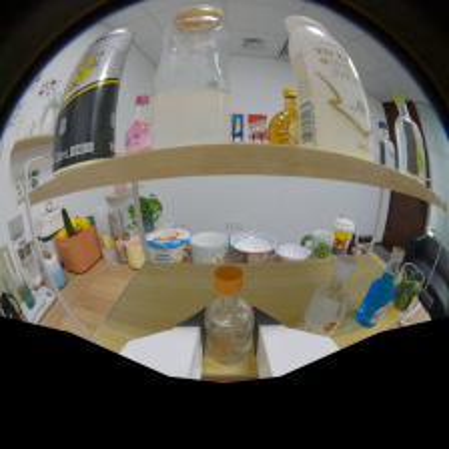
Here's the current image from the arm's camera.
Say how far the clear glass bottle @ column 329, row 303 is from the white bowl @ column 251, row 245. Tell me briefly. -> Approximately 44.9 centimetres.
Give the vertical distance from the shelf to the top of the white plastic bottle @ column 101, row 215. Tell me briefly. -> It reaches 5.7 centimetres.
